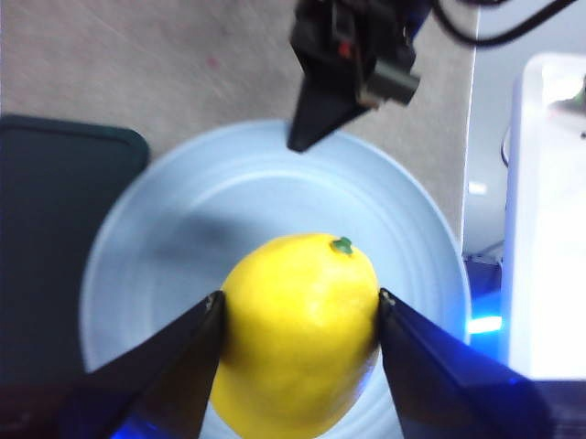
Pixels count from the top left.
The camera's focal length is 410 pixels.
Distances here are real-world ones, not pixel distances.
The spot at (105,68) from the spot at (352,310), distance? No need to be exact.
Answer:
Approximately 42 cm
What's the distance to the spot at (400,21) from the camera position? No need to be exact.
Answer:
Approximately 19 cm
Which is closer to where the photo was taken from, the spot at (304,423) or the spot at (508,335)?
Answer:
The spot at (304,423)
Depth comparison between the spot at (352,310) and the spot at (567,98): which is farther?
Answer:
The spot at (567,98)
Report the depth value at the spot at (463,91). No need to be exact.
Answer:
Approximately 40 cm
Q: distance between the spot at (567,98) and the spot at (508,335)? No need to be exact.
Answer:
Approximately 23 cm
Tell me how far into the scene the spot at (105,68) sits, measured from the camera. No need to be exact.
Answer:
Approximately 42 cm
